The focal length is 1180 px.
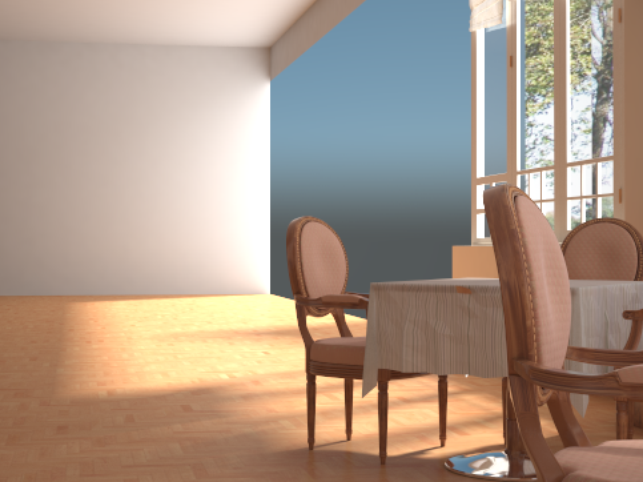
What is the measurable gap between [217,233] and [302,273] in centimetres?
1436

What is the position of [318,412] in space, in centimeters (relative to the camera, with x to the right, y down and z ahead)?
(-1, 83, 574)

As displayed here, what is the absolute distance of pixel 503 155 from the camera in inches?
331

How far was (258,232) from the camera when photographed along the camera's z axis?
19.1 m

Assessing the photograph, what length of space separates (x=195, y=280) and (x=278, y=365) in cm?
1110

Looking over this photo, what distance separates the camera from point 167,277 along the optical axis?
1878cm

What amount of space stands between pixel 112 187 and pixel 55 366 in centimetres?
1109

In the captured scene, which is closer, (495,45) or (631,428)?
(631,428)

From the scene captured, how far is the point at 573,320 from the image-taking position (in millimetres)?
3814

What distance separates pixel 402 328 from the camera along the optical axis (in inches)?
163

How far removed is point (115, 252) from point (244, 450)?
1429cm

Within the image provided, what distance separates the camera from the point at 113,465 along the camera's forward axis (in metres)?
4.33

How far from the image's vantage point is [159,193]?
1876 centimetres

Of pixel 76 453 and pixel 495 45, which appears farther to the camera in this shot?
pixel 495 45

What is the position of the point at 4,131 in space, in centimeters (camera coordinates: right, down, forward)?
(-496, -172, 1828)

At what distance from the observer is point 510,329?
6.72 ft

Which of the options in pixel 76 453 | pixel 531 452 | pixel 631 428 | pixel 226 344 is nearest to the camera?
pixel 531 452

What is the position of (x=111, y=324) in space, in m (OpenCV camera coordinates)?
(-2.13, 0.84, 11.88)

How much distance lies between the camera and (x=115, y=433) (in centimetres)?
506

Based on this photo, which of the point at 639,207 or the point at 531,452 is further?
the point at 639,207

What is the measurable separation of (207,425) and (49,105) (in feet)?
45.8

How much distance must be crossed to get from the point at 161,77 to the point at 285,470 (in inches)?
595

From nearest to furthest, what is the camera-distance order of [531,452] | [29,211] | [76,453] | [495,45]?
[531,452]
[76,453]
[495,45]
[29,211]
